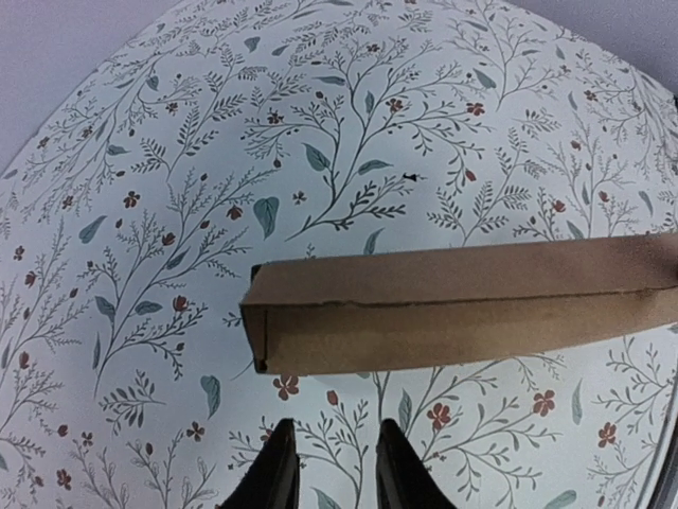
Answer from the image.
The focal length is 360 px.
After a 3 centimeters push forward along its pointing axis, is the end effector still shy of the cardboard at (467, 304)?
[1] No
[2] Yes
1
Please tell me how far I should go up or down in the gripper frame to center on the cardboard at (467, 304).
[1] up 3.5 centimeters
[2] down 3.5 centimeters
1
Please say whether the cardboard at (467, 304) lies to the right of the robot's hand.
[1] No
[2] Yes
2
